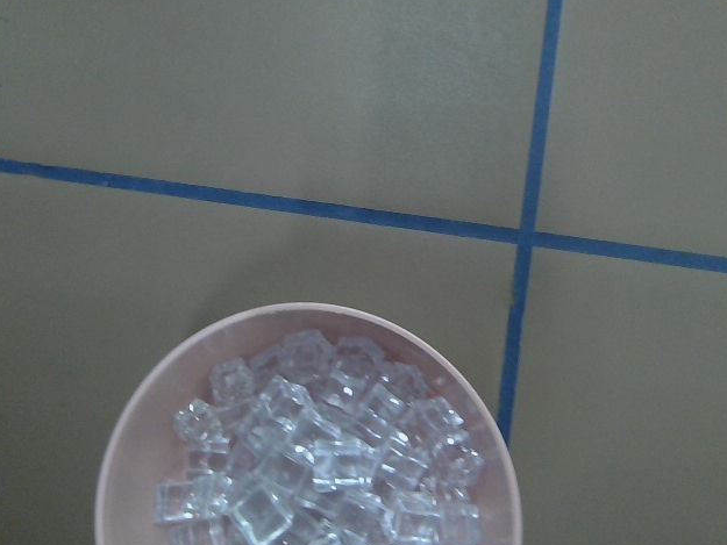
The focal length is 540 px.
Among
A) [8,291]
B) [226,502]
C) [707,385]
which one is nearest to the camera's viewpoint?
[226,502]

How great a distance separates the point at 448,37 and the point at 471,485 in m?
0.289

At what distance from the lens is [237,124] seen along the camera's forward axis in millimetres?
374

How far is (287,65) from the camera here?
376mm

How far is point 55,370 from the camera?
367 mm

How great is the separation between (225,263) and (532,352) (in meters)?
0.212

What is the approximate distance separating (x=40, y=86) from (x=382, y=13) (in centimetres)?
25.0

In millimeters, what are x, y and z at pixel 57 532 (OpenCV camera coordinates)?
(-203, 173, 358)

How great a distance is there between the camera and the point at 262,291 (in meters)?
0.363

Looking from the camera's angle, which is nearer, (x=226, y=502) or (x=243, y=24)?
(x=226, y=502)

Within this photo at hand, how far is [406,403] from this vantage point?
300 mm

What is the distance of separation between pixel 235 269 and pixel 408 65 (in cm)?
18.4

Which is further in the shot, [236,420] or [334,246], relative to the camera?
[334,246]

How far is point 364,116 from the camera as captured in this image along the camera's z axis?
14.54 inches

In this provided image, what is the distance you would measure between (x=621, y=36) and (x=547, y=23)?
5.1 centimetres

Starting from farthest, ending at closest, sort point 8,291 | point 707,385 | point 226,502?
point 8,291 > point 707,385 > point 226,502

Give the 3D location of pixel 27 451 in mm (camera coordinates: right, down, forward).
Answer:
(-227, 121, 364)

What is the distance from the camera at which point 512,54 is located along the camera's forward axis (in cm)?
36.7

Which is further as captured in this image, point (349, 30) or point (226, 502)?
point (349, 30)

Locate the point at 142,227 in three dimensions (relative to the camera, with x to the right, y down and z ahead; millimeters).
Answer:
(-153, -31, 372)

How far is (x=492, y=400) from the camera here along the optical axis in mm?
348

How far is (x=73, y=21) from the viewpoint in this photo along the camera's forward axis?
389 millimetres

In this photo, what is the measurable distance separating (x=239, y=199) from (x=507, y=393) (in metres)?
0.221
